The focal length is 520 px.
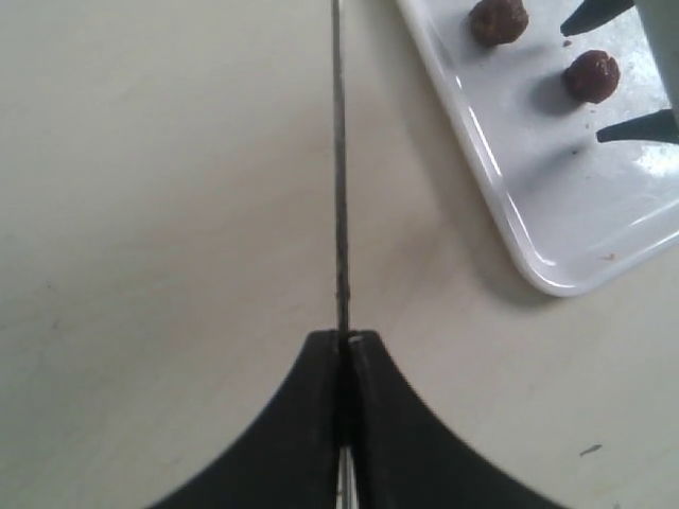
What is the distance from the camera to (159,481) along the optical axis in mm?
216

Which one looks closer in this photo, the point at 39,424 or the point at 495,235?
the point at 39,424

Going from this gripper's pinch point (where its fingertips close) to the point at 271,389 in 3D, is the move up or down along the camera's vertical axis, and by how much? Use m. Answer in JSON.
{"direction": "down", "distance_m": 0.039}

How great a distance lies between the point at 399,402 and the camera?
3.32 inches

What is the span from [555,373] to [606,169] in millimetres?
117

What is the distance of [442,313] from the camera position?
0.26 meters

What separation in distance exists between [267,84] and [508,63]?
13.2 cm

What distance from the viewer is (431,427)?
7.7 centimetres

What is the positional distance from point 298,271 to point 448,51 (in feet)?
0.46

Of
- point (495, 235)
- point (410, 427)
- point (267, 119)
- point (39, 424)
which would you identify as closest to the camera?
point (410, 427)

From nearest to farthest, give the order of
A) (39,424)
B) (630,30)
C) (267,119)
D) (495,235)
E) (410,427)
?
(410,427)
(39,424)
(267,119)
(495,235)
(630,30)

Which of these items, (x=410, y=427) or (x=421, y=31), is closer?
(x=410, y=427)

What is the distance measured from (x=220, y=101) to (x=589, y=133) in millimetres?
202

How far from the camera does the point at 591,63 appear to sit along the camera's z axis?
0.904ft

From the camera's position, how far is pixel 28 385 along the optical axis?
8.25 inches

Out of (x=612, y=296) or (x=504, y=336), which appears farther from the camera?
(x=612, y=296)

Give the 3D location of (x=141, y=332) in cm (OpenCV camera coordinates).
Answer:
(-8.3, 4.3, 22.3)

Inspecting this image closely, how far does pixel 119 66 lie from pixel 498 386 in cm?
23.5

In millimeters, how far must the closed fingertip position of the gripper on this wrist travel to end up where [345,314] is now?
124

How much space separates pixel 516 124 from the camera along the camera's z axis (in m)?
0.28

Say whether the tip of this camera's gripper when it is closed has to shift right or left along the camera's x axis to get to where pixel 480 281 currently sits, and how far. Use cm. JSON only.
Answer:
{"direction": "right", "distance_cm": 7.1}

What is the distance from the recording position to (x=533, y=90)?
28.8 centimetres

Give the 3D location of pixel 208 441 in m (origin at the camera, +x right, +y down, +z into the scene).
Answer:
(-0.055, 0.089, 0.223)

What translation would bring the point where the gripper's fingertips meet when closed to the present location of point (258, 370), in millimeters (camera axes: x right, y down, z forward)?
(-37, 30, 113)

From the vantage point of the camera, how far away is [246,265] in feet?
0.78

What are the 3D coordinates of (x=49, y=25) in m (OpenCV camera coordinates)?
(-0.127, -0.090, 0.232)

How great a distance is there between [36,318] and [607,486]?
283 millimetres
